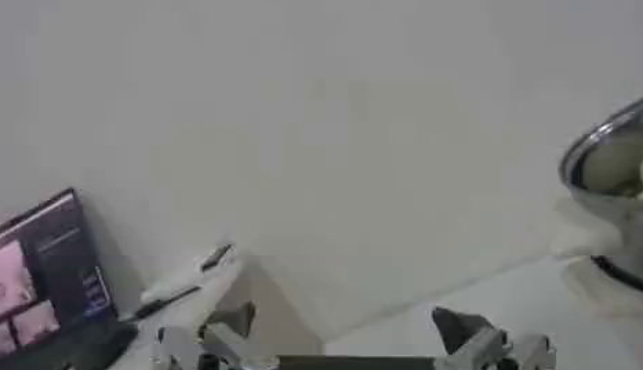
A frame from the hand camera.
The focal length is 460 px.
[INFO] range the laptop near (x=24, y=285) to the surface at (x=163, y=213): 31.5 cm
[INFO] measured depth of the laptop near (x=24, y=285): 85.6 cm
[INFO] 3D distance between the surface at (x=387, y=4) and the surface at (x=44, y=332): 83.6 cm
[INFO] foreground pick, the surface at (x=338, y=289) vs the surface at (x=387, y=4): the surface at (x=387, y=4)
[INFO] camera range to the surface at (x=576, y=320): 53.8 cm
